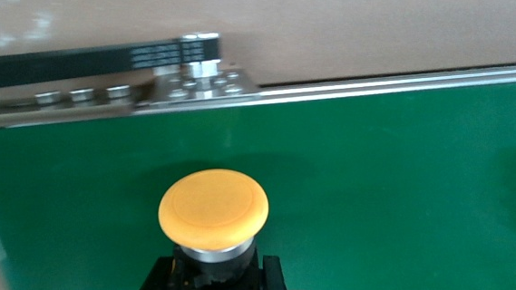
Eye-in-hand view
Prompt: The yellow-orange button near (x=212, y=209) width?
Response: Looks like 3.9 centimetres.

